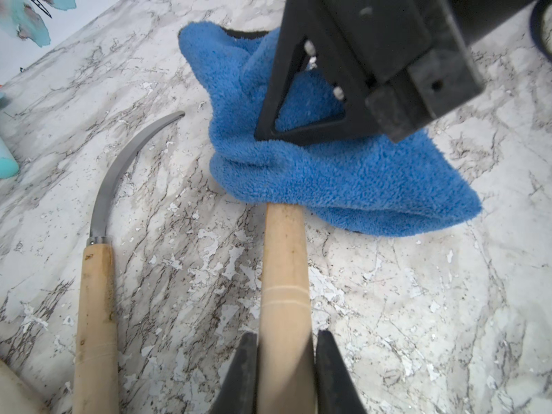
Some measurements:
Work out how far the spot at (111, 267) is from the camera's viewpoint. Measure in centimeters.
19.3cm

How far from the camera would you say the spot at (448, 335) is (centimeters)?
15.7cm

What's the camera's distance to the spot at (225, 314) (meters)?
0.177m

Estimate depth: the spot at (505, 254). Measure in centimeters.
17.6cm

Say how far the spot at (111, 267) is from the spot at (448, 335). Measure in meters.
0.260m

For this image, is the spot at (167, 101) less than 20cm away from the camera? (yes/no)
no

